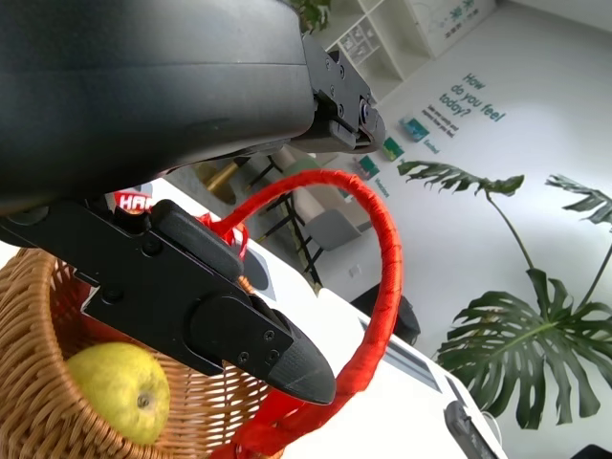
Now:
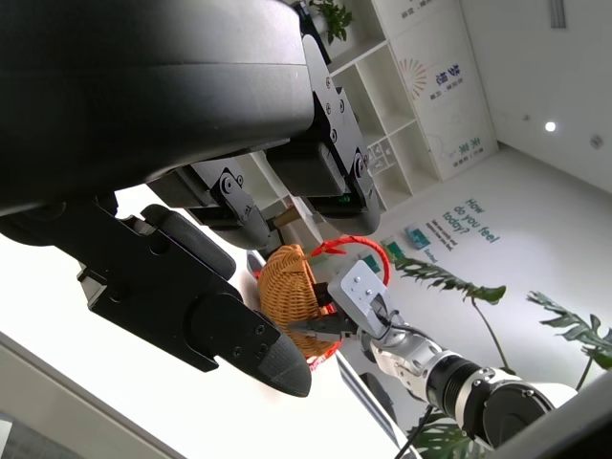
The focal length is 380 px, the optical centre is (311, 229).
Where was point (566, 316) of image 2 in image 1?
[591, 197]
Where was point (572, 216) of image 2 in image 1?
[586, 76]
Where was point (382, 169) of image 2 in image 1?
[365, 56]
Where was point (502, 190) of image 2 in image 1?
[504, 58]
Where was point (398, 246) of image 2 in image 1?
[395, 141]
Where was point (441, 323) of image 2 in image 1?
[450, 217]
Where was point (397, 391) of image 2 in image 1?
[414, 292]
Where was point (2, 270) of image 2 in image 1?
out of view
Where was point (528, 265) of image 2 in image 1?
[539, 140]
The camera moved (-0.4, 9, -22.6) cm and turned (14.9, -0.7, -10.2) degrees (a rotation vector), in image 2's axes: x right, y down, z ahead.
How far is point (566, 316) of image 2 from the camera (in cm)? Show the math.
In image 1: (591, 197)
Lens distortion: small
Corrected for the turn = (591, 197) rotated by (-14.9, 0.7, 10.2) degrees = (599, 349)
Disparity in x = 599 - 566 = 33 px
Pixels from centre = 599 - 311 = 288 px
Depth = (focal length * move right - pixels from centre * move ahead) / disparity = (380 * (-0.4) - 288 * (-22.6)) / 33 = (-152 - (-6508.8)) / 33 = 6356.8 / 33 = 192.6 cm
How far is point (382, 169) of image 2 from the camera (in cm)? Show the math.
In image 1: (365, 56)
Lens distortion: small
Corrected for the turn = (365, 56) rotated by (-14.9, 0.7, 10.2) degrees = (385, 176)
Disparity in y = 176 - 169 = 7 px, too small to triangulate
Estimated depth ≈ 418.1 cm
